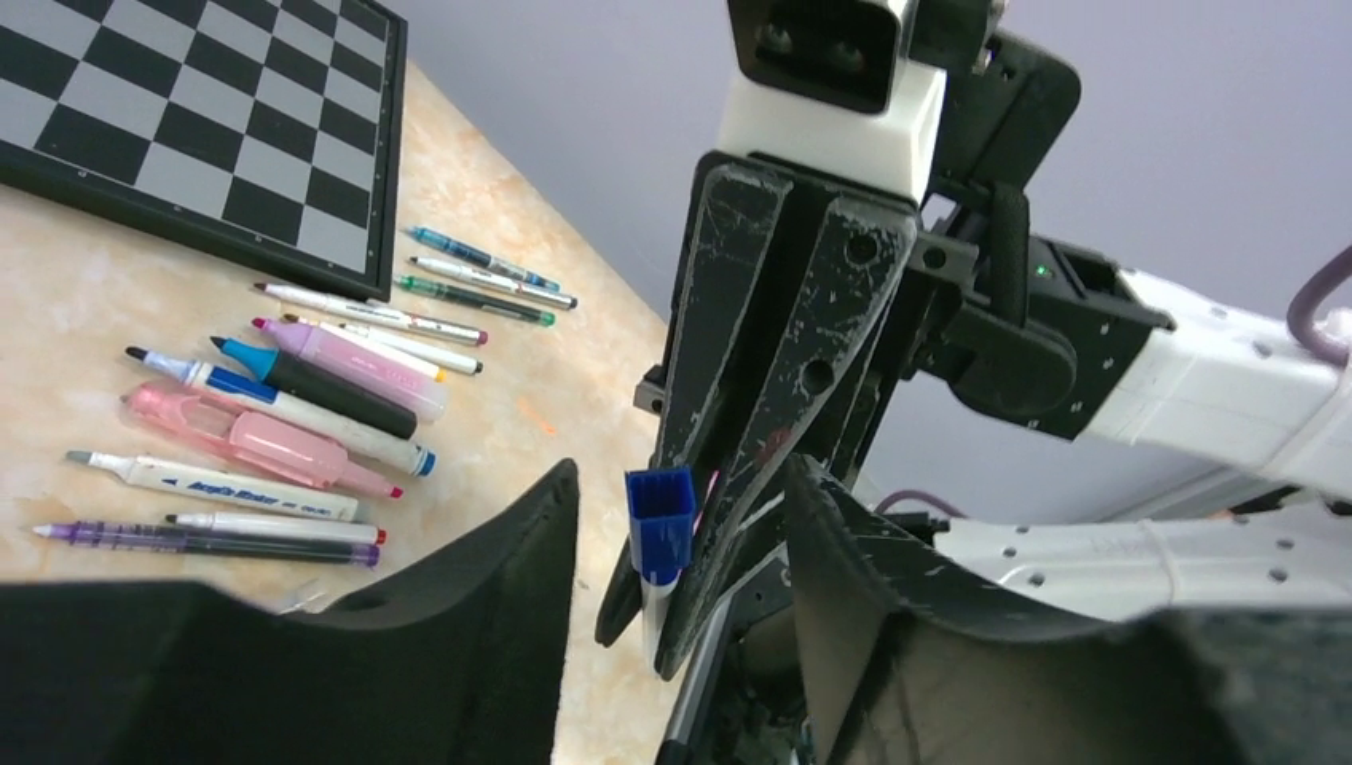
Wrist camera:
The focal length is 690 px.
Query: Say which is nearer to the lens: the white pen at pixel [330, 303] or the pink highlighter at pixel [236, 434]. Use a full sentence.
Result: The white pen at pixel [330, 303] and the pink highlighter at pixel [236, 434] differ in depth, and the closer of them is the pink highlighter.
Query: Would you mind estimating how wide the pink highlighter at pixel [236, 434] is? Use a full sentence.
Result: A grasp on the pink highlighter at pixel [236, 434] requires a jaw opening of about 23 mm.
Query: So how far away from us is the chessboard in this picture? Tell me briefly.
Result: The depth of the chessboard is 370 mm.
